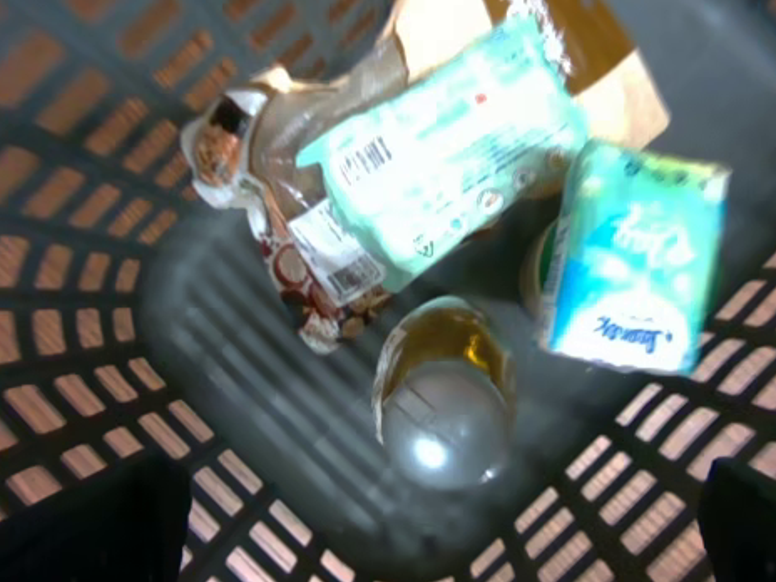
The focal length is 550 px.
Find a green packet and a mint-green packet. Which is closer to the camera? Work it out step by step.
Green packet: pixel (430, 161), depth: about 24.2 cm
Mint-green packet: pixel (639, 231), depth: about 18.2 cm
Comparison: 18.2 < 24.2
Answer: mint-green packet
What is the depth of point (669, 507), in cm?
19.6
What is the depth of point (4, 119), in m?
0.167
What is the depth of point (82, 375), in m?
0.233
